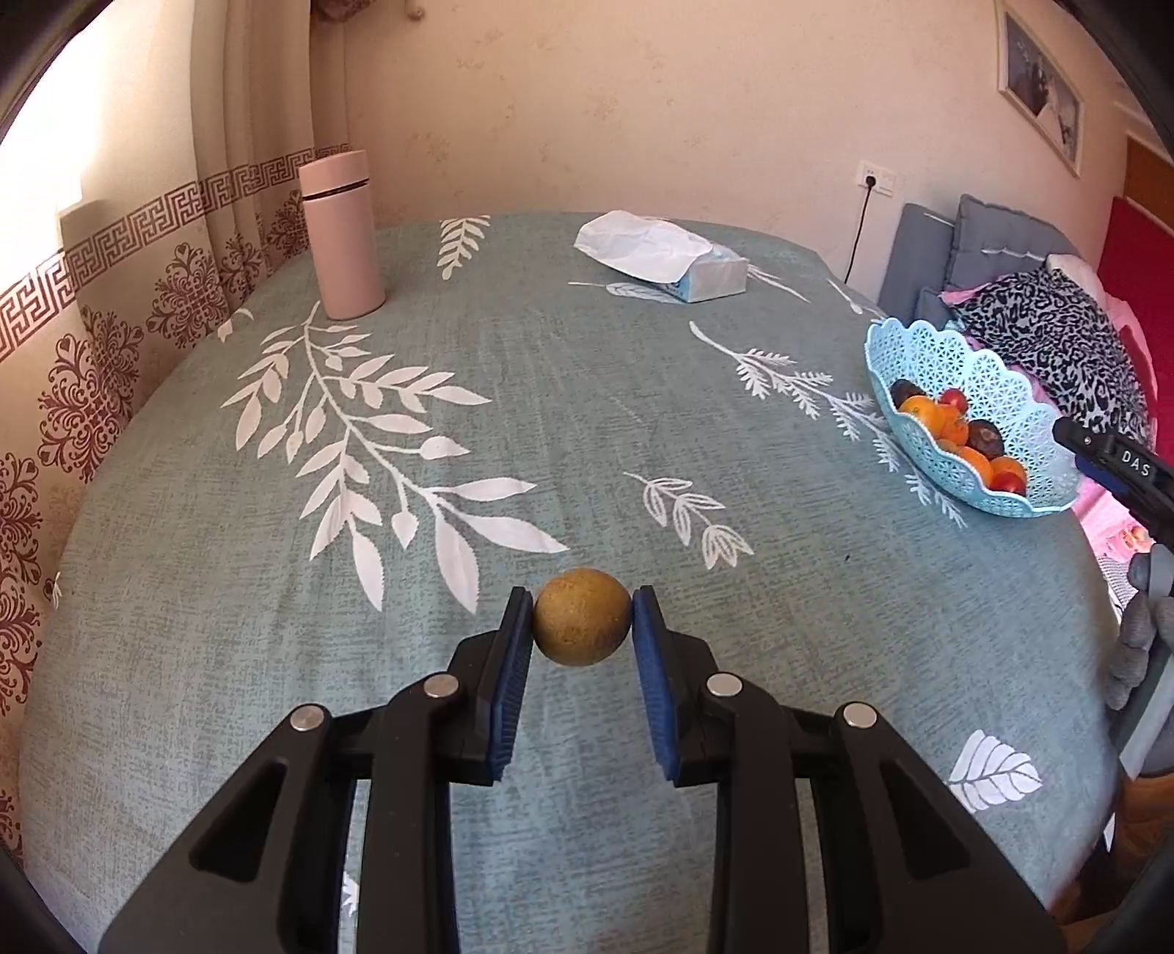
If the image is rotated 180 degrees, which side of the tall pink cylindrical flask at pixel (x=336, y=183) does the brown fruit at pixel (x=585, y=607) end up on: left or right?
Left.
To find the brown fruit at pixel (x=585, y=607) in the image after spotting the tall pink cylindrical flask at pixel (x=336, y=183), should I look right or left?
Right.
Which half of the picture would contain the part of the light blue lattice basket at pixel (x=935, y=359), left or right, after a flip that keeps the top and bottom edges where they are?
Left.
